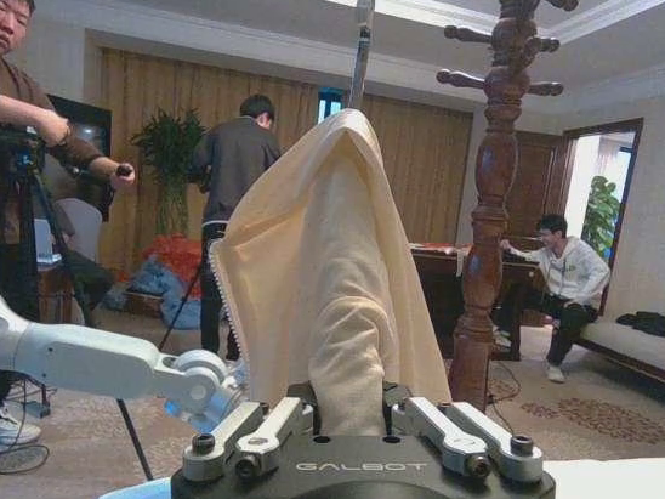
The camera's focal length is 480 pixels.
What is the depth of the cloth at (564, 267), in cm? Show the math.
True size ≈ 41.7 cm
Edges: (547, 285), (588, 245)
Size in the image = √((588 - 547)² + (285 - 245)²) = 57 px
Distance = focal length × true size / size in the image = 480 × 41.7 / 57 = 351.2 cm
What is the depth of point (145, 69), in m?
4.399
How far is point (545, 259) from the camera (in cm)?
375.7
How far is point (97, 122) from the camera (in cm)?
364.4
